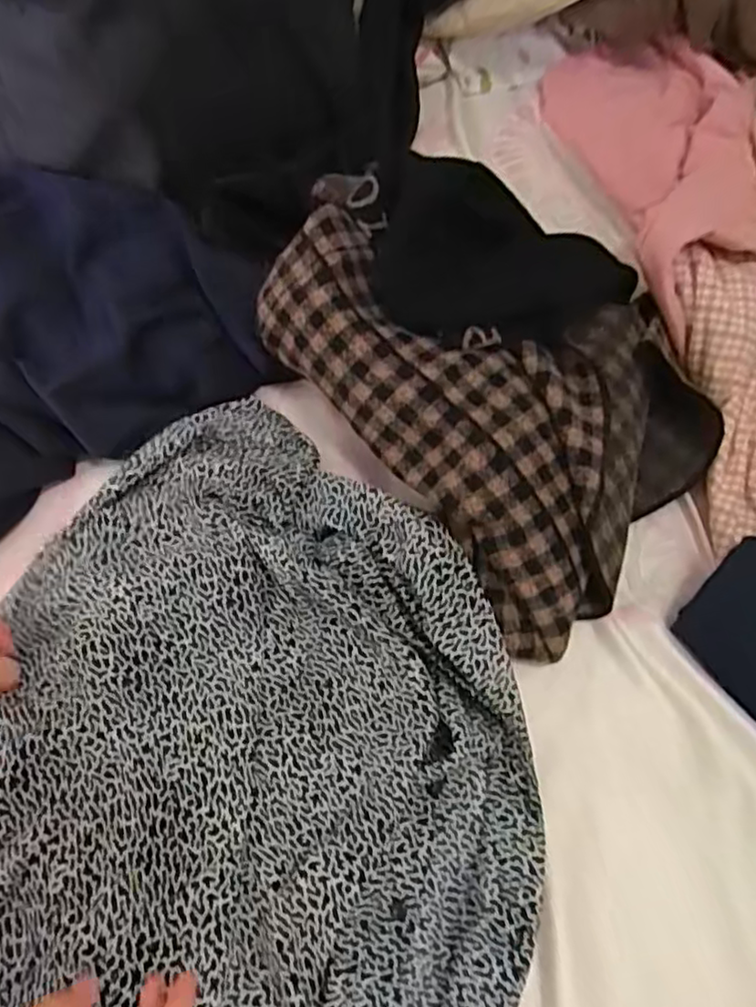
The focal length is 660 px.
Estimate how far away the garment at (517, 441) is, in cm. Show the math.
Endpoints: (314, 183), (621, 573)
Real size ≈ 40.8 cm
Apparent size = √((621 - 314)² + (573 - 183)²) = 496 px
Distance = focal length · real size / apparent size = 660 · 40.8 / 496 = 54.3 cm
